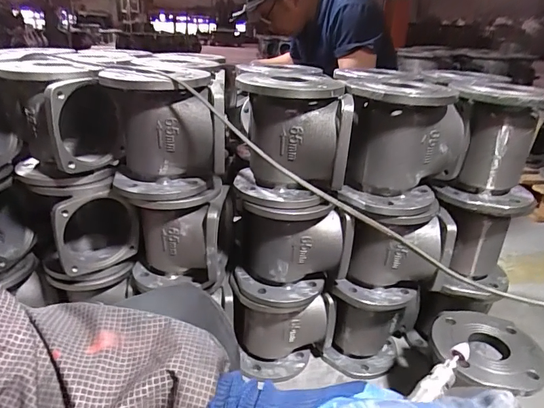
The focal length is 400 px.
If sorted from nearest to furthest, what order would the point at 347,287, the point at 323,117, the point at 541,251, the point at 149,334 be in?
the point at 149,334, the point at 323,117, the point at 347,287, the point at 541,251

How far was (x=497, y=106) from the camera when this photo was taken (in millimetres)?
656

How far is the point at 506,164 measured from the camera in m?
0.676

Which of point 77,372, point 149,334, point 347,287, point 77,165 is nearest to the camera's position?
point 77,372

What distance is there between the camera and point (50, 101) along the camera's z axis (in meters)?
0.623

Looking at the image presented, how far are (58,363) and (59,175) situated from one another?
559 millimetres

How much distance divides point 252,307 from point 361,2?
84.8cm

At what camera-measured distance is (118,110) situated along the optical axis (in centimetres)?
71.8

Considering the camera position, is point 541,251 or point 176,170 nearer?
point 176,170

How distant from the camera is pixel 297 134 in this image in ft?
2.080

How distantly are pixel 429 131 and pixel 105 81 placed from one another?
513mm

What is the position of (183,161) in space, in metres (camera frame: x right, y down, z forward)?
(-0.149, -0.071, 0.680)

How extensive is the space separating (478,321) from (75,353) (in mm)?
704

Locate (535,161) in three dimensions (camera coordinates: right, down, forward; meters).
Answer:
(1.093, -0.178, 1.670)

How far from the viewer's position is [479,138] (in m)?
0.671

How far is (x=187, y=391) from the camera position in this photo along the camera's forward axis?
0.229m

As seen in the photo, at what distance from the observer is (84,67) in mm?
664

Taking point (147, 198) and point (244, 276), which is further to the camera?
point (244, 276)

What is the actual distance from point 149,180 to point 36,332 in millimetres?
464

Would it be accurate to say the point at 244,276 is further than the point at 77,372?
Yes

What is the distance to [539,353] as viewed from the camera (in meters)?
0.658

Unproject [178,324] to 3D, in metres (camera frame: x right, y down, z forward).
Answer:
(-0.064, 0.082, 0.275)

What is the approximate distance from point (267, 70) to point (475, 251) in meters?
0.521
